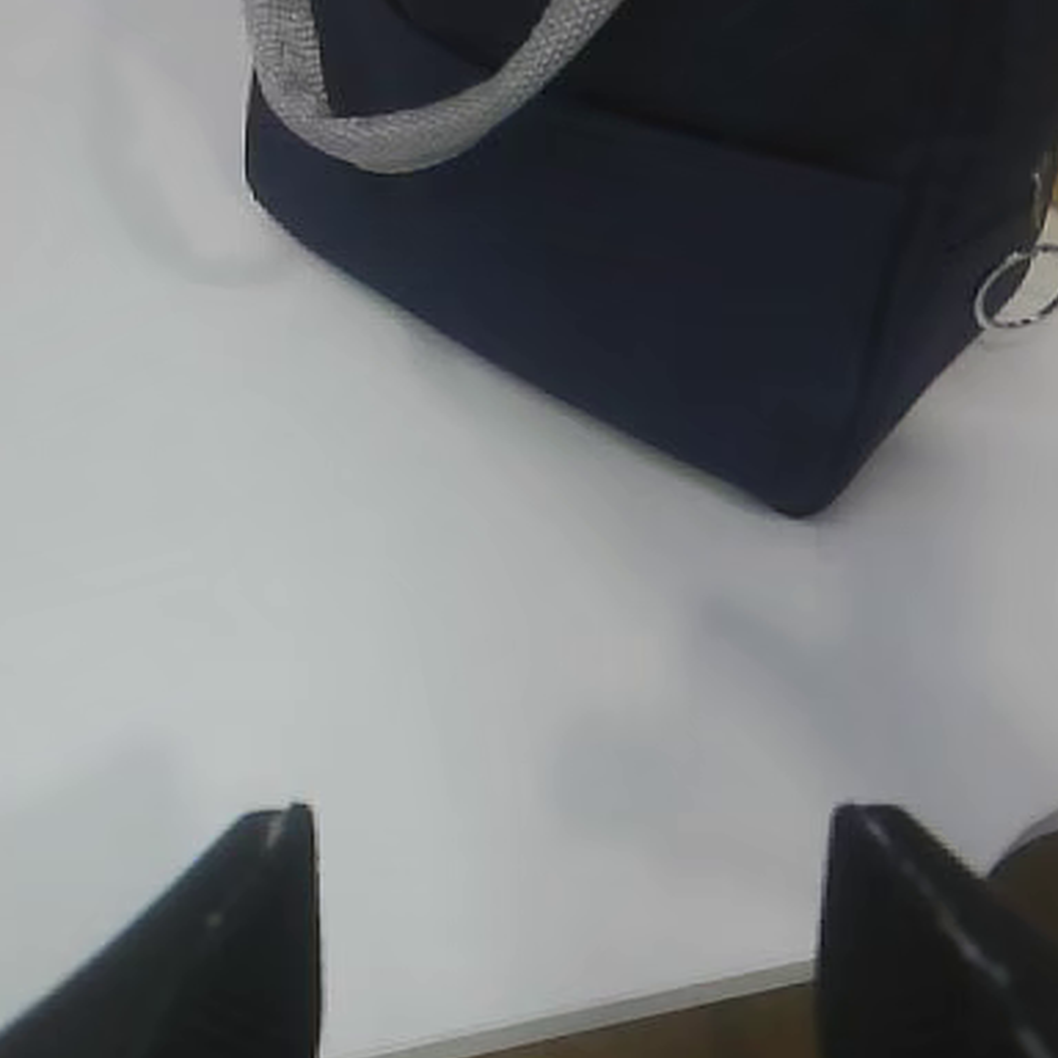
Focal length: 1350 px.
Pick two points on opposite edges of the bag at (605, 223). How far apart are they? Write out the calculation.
Physical size: about 21.3 cm
Edges: (285, 223), (1040, 223)
Size in pixels = 1040 - 285 = 755 px
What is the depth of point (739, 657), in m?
0.33
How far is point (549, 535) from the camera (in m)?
0.35
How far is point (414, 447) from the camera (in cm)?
36.9
